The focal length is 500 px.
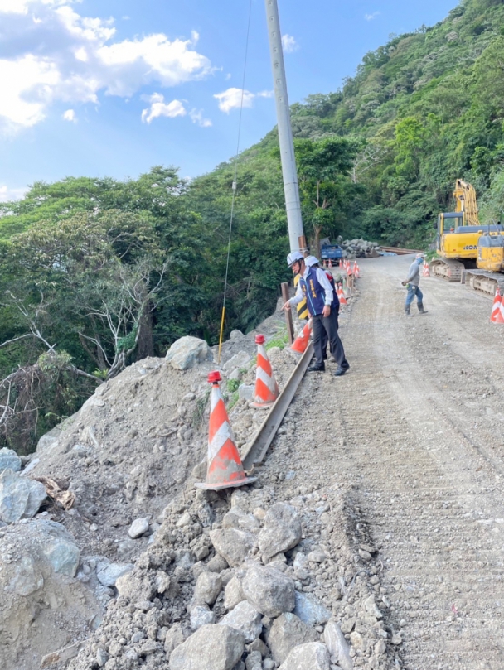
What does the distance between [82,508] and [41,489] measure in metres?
0.53

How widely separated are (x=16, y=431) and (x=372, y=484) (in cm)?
1382

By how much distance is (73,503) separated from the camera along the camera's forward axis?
5.27 metres

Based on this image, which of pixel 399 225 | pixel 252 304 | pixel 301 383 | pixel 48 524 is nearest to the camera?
pixel 48 524

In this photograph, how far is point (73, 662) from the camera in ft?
9.09

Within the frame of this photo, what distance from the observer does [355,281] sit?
71.7 ft

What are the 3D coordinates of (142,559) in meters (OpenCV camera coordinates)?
(-0.72, 1.49, 3.31)

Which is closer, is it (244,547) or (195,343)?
(244,547)

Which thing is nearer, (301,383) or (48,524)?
(48,524)

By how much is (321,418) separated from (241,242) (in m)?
25.7

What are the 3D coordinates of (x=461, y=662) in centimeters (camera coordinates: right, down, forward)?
(101, 158, 240)

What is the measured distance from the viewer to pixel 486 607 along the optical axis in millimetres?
2734

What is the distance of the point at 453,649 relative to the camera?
97.7 inches

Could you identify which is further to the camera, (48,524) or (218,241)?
(218,241)

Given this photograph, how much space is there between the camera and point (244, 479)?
163 inches

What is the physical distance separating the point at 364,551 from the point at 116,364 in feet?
51.3

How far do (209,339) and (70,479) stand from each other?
21222 millimetres

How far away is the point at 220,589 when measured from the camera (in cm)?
304

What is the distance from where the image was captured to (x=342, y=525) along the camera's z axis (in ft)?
11.1

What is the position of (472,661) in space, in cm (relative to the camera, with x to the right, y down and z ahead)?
(106, 157, 240)

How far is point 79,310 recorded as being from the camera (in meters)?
19.2

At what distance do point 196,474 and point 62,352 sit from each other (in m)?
13.3

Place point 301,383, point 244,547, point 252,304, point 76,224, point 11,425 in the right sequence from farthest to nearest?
point 252,304
point 76,224
point 11,425
point 301,383
point 244,547
